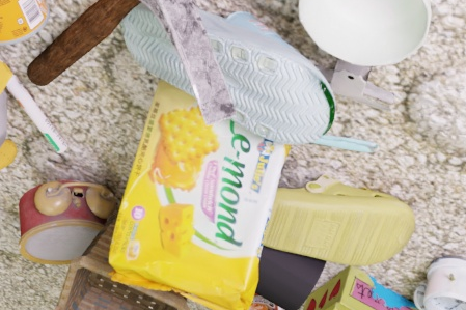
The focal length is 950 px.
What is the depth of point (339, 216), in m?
1.028
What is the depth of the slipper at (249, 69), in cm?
94.1
